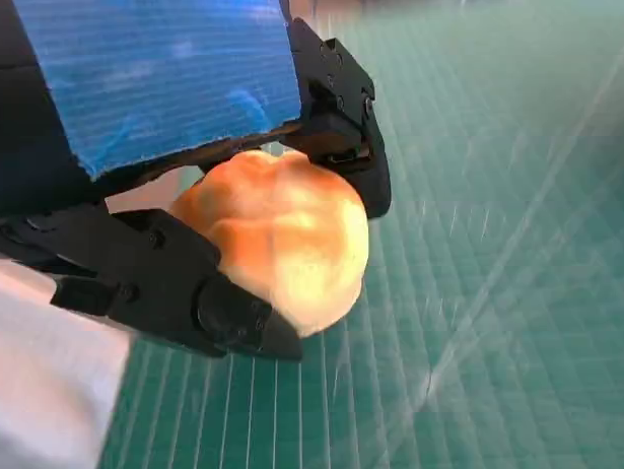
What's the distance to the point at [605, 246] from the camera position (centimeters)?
Roughly 17 cm.
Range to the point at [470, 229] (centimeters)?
About 19 cm.
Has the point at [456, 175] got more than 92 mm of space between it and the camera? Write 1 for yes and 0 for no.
1
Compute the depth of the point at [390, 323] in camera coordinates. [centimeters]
The camera is 16 cm from the point at [390, 323].
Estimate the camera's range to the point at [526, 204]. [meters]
Roughly 0.19 m from the viewpoint.
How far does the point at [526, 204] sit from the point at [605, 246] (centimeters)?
Close to 4 cm.
